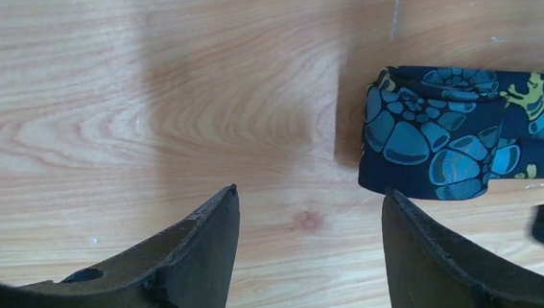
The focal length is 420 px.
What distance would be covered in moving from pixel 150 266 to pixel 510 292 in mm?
64

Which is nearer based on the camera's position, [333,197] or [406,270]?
[406,270]

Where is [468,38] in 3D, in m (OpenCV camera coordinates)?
(0.092, -0.054, 0.185)

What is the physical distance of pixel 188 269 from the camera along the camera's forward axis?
8.8cm

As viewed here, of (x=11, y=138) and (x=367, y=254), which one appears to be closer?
(x=11, y=138)

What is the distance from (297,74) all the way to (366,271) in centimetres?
11.1

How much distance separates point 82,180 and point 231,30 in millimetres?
87

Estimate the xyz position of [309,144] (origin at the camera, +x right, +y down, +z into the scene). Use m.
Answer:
(0.018, -0.004, 0.189)

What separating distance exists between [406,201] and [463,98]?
0.183 ft

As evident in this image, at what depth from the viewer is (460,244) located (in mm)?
92

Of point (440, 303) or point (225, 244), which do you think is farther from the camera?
point (225, 244)

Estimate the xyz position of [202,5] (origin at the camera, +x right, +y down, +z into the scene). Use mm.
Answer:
(-26, -58, 164)

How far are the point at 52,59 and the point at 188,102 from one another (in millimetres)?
51

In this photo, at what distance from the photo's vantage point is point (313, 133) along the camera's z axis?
0.617ft

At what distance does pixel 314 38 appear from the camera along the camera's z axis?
0.174m

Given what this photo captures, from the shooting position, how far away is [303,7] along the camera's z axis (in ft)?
0.557

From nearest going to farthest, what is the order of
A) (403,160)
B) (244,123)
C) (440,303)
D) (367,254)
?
(440,303) → (403,160) → (244,123) → (367,254)

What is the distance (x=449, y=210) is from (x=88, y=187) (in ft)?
0.573

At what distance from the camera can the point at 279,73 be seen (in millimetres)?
177

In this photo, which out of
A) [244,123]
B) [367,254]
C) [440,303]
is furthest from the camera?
[367,254]

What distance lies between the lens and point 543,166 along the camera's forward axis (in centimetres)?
20.5

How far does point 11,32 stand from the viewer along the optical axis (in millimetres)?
158

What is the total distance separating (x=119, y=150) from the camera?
17.7cm
